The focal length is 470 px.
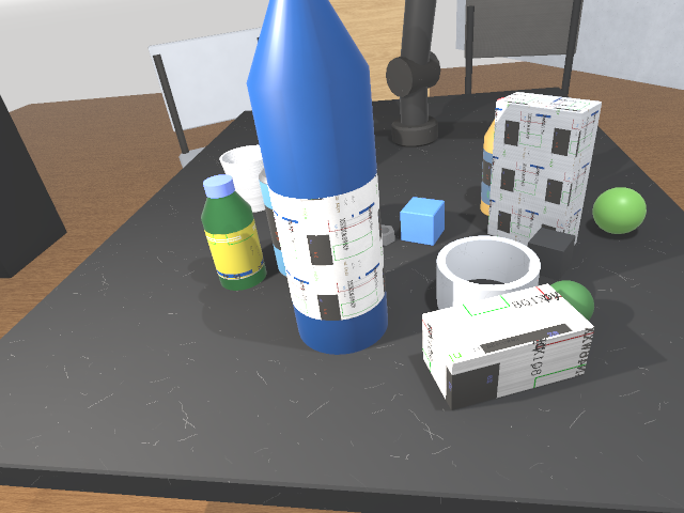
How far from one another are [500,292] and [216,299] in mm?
296

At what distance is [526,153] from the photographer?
483 millimetres

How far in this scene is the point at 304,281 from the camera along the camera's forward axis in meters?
0.388

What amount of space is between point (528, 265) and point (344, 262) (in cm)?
18.3

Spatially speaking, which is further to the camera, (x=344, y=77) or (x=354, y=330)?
(x=354, y=330)

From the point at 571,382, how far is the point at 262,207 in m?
0.468

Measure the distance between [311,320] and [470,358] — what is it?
0.142 m

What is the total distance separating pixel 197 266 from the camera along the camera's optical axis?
0.578 meters

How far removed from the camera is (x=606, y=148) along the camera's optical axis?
746 mm

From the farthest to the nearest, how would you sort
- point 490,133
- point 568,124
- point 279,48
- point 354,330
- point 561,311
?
point 490,133 > point 568,124 > point 354,330 > point 561,311 > point 279,48

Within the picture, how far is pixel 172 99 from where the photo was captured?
173.2 cm

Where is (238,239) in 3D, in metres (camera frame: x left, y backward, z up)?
(0.108, -0.494, 0.017)

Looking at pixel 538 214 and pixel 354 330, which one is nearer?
pixel 354 330

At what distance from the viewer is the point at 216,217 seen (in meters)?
0.481

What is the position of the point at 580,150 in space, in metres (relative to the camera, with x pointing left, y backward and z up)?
(-0.229, -0.450, 0.102)

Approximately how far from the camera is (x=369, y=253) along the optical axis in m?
0.381

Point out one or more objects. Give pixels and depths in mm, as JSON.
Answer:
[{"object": "box", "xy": [540, 164], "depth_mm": 477}, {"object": "block", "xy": [553, 251], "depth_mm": 466}, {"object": "cube", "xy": [422, 220], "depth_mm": 546}, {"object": "ball", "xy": [619, 211], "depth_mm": 506}]

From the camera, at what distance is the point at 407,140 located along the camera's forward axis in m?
0.836
